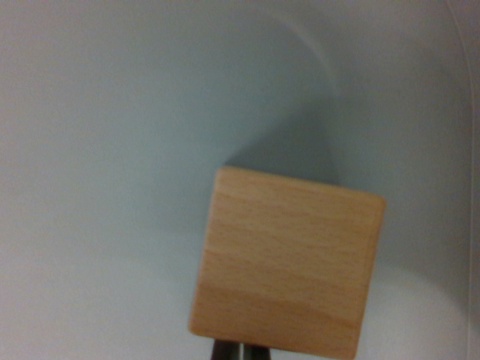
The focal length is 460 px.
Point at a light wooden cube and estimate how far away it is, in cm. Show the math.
Position in the image: (285, 259)
Opposite edges: (202, 248), (370, 280)
Size in the image = sqrt((370 - 202)^2 + (280 - 248)^2) = 171 px
Physical size ≈ 4.4 cm
Distance = focal length * physical size / size in the image = 460 * 4.4 / 171 = 11.8 cm
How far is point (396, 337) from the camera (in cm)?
15.9
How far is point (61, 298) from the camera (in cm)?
15.6
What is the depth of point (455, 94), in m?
0.15
